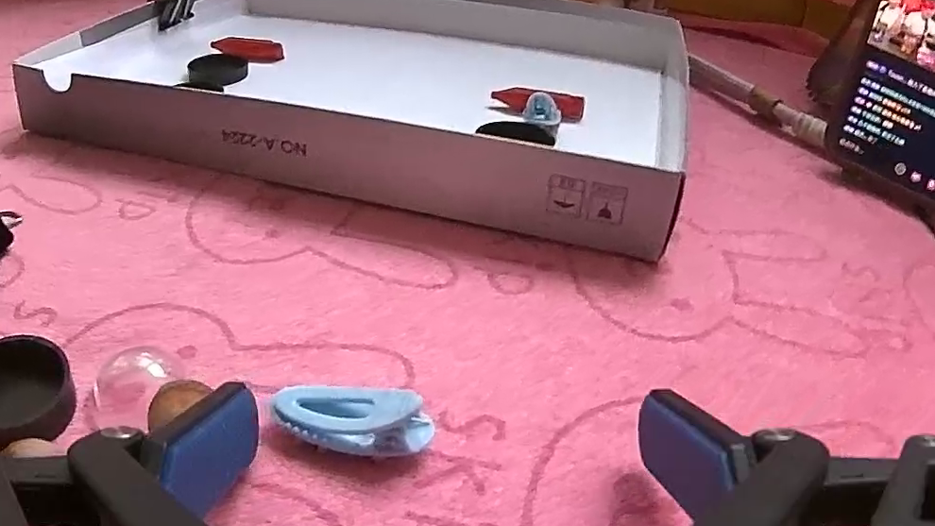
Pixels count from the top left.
Which of the two, the black cap at pixel (x=15, y=389) or the phone, is physically smaller?
Answer:
black cap
Given that the black cap at pixel (x=15, y=389) won't move, must the light blue hair clip go left or right to reach it?
Answer:
left
To get the phone to the white box at pixel (x=369, y=167), which way does it have to go in the frame: down or up?
Answer:
down
right or left: to end up in the horizontal centre of the frame, which way does the phone move?
Answer:
left
